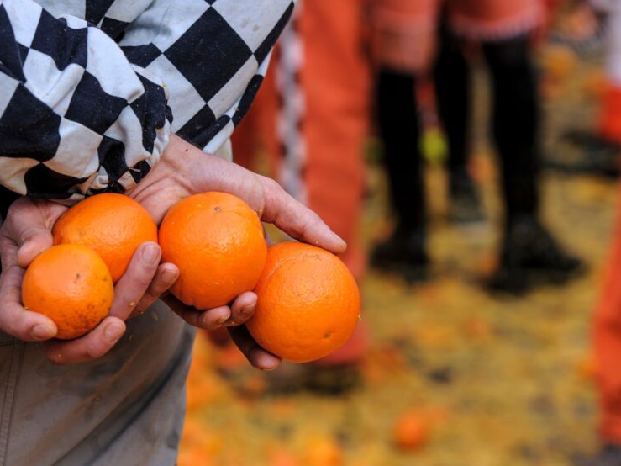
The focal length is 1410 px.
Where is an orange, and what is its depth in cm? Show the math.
Location: (304, 303)
Endpoints: (297, 361), (311, 246)
Apparent size = sqrt((311 - 297)**2 + (361 - 246)**2) = 116 px
Real size ~ 8.3 cm
Distance from the camera = focal length * real size / apparent size = 1410 * 8.3 / 116 = 100.9 cm
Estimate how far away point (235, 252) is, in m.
0.966
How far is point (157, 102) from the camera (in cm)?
95.8
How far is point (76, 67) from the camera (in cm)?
91.3
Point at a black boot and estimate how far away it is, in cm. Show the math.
Location: (531, 258)
Endpoints: (501, 257), (581, 261)
Apparent size = sqrt((581 - 501)**2 + (261 - 257)**2) = 80 px
Real size ~ 13.5 cm
Distance from the camera = focal length * real size / apparent size = 1410 * 13.5 / 80 = 237.9 cm
